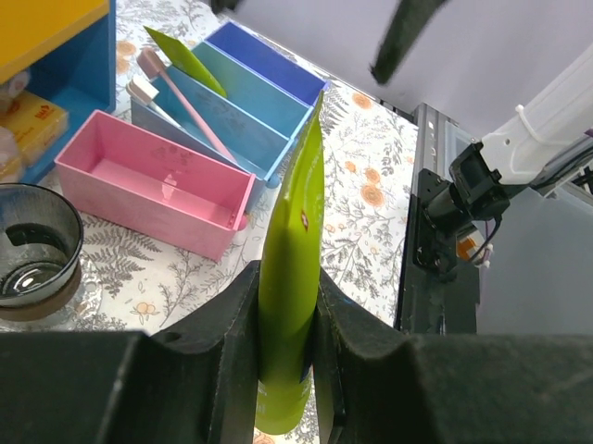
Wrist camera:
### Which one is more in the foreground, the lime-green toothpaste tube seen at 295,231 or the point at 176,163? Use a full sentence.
When the lime-green toothpaste tube seen at 295,231 and the point at 176,163 are compared by distance to the camera, the closer is the lime-green toothpaste tube seen at 295,231.

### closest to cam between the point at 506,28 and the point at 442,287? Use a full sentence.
Between the point at 506,28 and the point at 442,287, the one more in the foreground is the point at 442,287.

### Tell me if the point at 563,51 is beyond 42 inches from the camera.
No.

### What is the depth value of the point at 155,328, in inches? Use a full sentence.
Looking through the camera, the point at 155,328 is about 13.4 inches away.

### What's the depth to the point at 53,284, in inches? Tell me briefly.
The point at 53,284 sits 9.3 inches from the camera.

